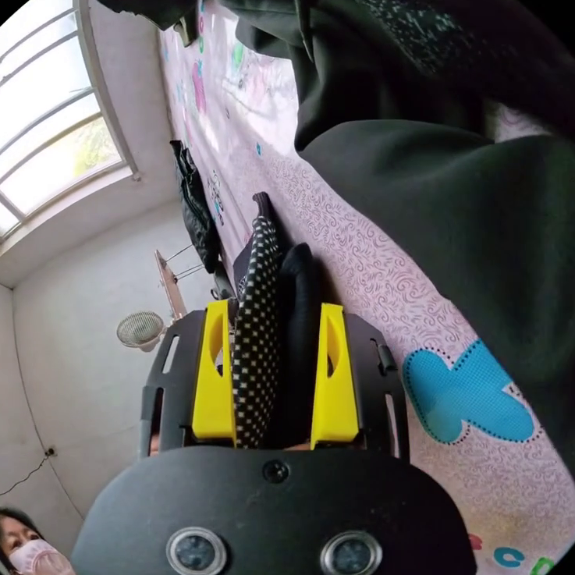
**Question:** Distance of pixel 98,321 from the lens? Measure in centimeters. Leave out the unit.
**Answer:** 170.5

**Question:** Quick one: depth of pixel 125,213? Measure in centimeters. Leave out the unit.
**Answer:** 199.2

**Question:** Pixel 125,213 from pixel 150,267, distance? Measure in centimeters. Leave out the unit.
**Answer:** 75.7

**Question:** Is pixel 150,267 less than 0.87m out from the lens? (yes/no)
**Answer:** No

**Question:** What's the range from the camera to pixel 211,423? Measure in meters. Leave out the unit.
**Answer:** 0.057

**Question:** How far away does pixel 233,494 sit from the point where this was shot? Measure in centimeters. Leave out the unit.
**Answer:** 3.6

